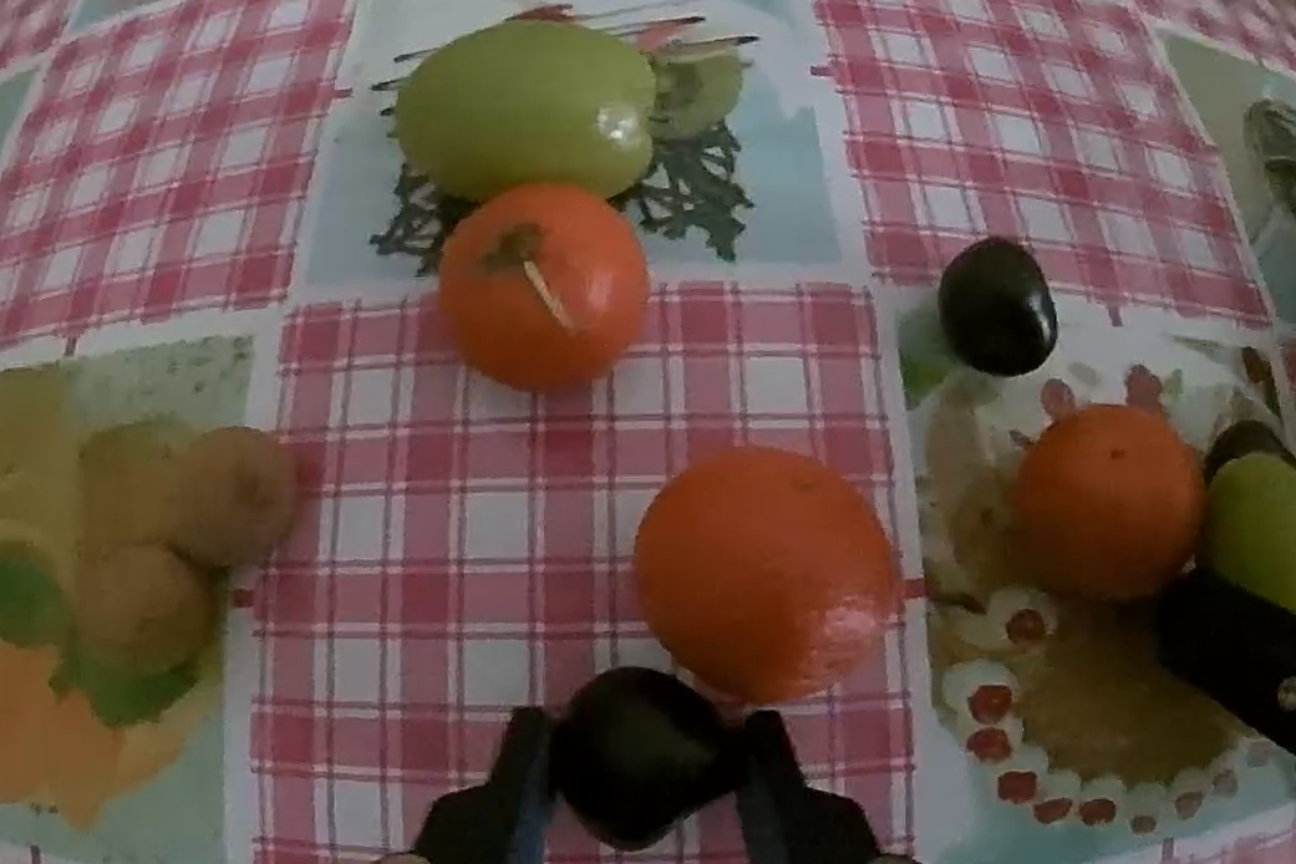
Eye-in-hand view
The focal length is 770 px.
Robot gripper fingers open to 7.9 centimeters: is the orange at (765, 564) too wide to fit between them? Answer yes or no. No.
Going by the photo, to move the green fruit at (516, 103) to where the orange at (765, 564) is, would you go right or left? Right.
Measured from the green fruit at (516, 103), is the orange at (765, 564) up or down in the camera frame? Down.
